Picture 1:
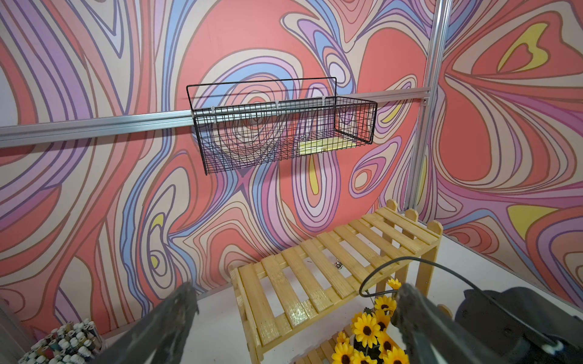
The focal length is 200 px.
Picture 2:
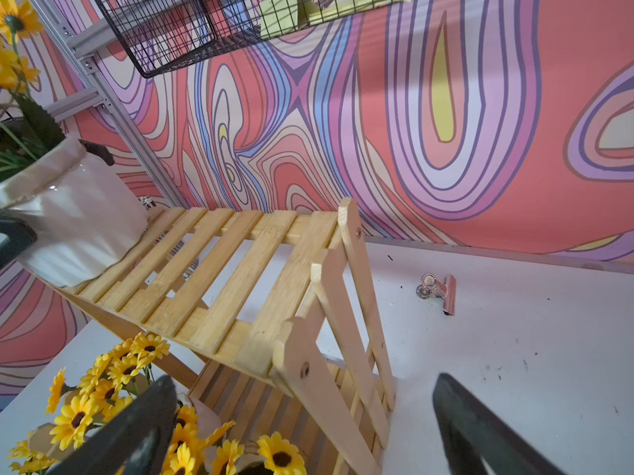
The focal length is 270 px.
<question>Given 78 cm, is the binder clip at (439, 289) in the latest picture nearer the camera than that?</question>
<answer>yes</answer>
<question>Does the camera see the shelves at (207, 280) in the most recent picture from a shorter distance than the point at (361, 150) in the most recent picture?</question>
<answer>yes</answer>
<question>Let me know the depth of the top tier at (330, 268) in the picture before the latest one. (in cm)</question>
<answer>26.0 cm</answer>
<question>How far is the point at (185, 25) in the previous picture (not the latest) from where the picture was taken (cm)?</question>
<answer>41.6 cm</answer>
